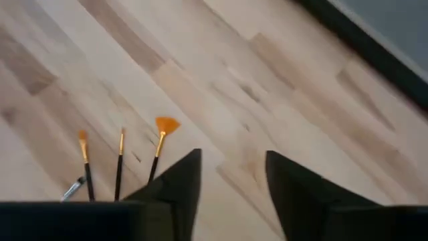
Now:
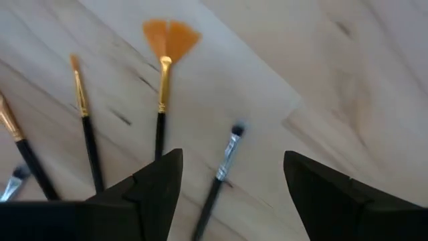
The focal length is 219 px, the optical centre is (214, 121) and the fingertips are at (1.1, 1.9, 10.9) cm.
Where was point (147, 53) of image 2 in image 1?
[155, 130]
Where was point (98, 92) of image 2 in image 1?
[129, 145]
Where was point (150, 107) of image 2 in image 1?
[151, 154]
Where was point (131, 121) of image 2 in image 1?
[141, 160]
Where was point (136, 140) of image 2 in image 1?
[141, 170]
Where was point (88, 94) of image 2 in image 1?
[124, 145]
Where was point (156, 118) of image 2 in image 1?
[153, 159]
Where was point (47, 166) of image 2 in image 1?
[93, 178]
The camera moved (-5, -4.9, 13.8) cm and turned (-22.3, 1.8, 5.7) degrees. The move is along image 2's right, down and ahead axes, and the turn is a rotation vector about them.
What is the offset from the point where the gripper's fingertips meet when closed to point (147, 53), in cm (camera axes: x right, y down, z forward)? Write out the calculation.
Same point in image 1: (155, 130)
Lens distortion: small
Without the rotation = (155, 130) rotated by (22.3, -1.8, -5.7) degrees = (141, 48)
Shift in x = 141 - 147 = -6 px, too small to triangulate
Depth by eye: about 12.7 cm
Right of the camera = (x - centre x) * depth / focal length = (147 - 214) * 12.7 / 219 = -3.9 cm
Down from the camera = (y - centre y) * depth / focal length = (53 - 121) * 12.7 / 219 = -3.9 cm
Offset = (right, down, depth) - fingertips = (-3.9, -3.9, 12.7) - (1.1, 1.9, 10.9) = (-5.0, -5.8, 1.8) cm
Is that point where the fingertips would close? no
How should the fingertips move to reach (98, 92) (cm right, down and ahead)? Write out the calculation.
Same point in image 1: (129, 145)
Lens distortion: small
Without the rotation = (129, 145) rotated by (22.3, -1.8, -5.7) degrees = (117, 67)
Shift in y = 67 - 92 = -25 px
Pixels from centre = 67 - 121 = -54 px
Depth = (focal length * move down - pixels from centre * move ahead) / shift = (219 * (-4.9) - (-54) * 13.8) / (-25) = (-1073.1 - (-745.2)) / (-25) = -327.9 / (-25) = 13.1 cm
Right of the camera = (x - centre x) * depth / focal length = (98 - 214) * 13.1 / 219 = -6.9 cm
Down from the camera = (y - centre y) * depth / focal length = (92 - 121) * 13.1 / 219 = -1.7 cm
Offset = (right, down, depth) - fingertips = (-6.9, -1.7, 13.1) - (1.1, 1.9, 10.9) = (-8.0, -3.6, 2.2) cm
Is that point where the fingertips would close? no
